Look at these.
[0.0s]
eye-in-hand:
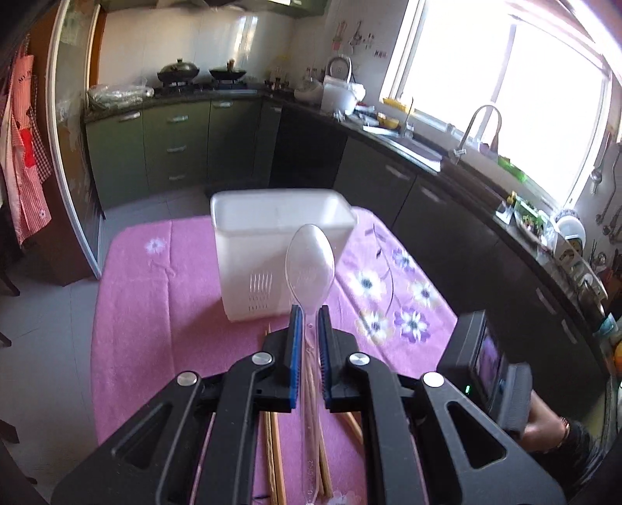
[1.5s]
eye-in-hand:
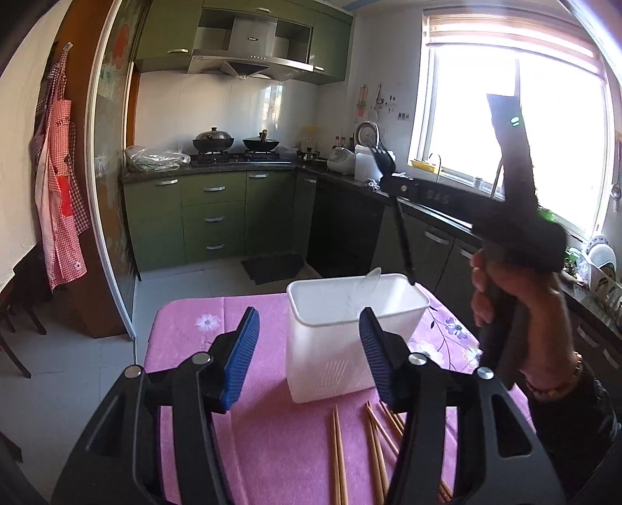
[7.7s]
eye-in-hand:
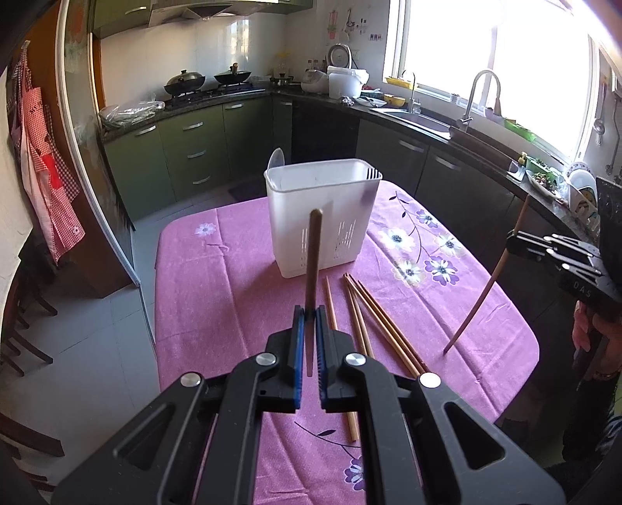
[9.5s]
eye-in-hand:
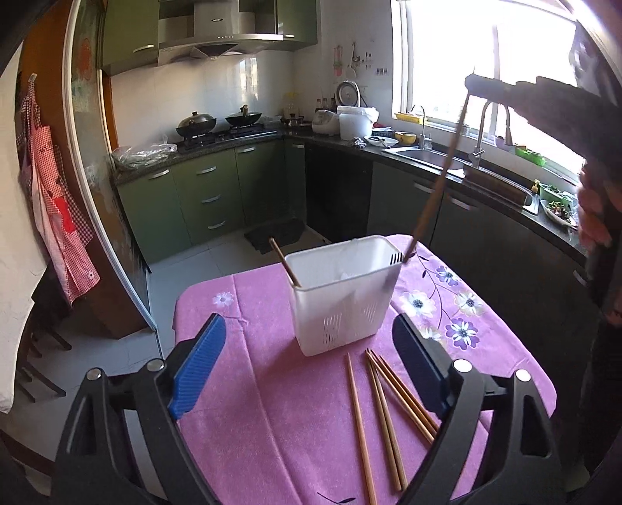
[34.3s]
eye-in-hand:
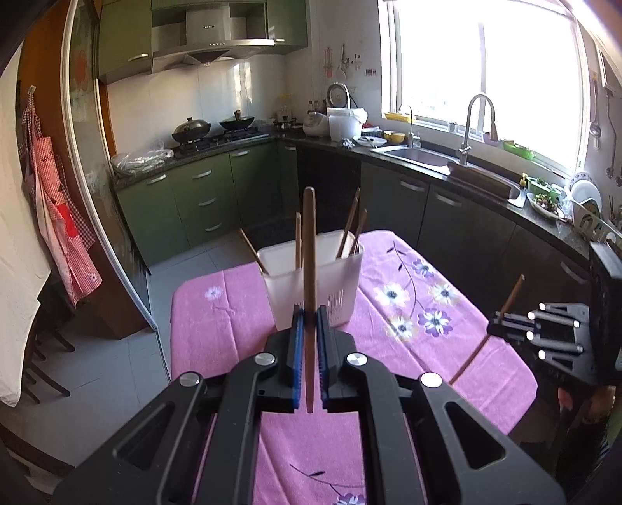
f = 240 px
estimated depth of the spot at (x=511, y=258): 26 inches
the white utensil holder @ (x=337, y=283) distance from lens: 13 inches
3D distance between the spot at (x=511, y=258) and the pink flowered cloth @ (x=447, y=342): 24 inches
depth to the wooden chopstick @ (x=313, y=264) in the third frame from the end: 4 inches
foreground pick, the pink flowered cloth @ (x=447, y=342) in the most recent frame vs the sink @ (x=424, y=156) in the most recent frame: The pink flowered cloth
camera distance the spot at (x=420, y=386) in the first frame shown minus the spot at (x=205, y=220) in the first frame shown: -14 inches
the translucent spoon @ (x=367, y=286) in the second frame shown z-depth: 10 inches
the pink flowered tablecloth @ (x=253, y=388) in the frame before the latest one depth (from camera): 12 inches
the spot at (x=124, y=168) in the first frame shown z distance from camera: 46 inches
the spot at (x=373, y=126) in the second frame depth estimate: 57 inches
